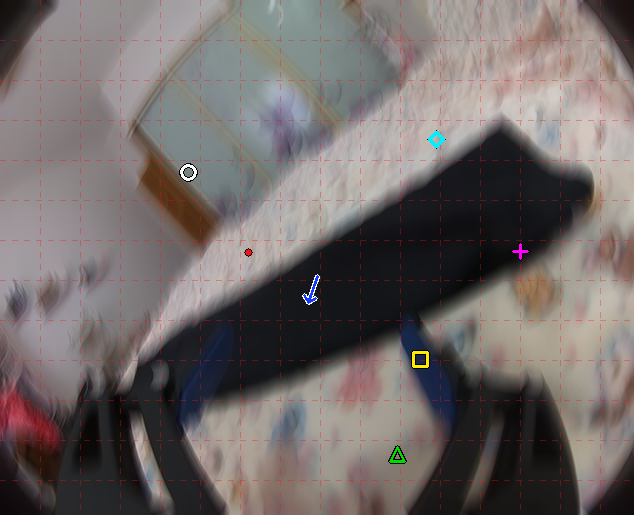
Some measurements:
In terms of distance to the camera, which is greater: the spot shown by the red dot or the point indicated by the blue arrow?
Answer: I think the spot shown by the red dot.
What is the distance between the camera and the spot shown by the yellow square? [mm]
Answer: Looks like 87mm.
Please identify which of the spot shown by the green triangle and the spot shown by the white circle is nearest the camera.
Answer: The spot shown by the green triangle is nearer the lens.
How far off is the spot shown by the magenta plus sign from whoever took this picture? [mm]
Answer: It's roughly 110mm from the lens.
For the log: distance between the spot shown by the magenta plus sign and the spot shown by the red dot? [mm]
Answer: Best guess: 598mm.
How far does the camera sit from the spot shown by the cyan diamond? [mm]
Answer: That's 303mm.
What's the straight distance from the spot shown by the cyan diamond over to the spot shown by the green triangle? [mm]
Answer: Around 375mm.
